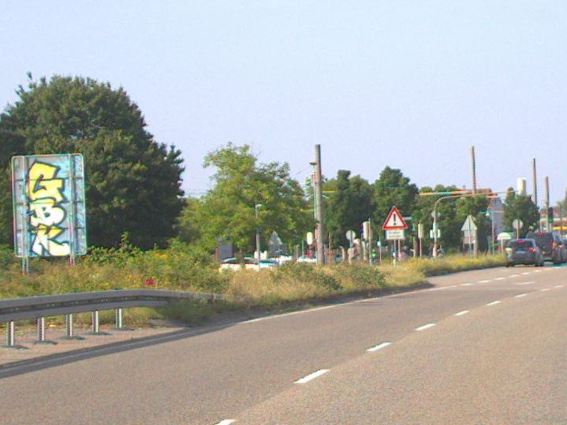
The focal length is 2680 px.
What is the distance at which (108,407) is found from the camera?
23.6 meters

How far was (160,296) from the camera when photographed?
45.3 m

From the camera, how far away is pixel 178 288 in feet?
153

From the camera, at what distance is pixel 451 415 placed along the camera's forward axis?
22.7 metres

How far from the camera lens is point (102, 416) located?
73.6 feet

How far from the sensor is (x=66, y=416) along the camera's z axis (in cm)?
2251

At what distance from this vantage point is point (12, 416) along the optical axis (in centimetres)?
2246

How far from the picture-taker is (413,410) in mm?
23309
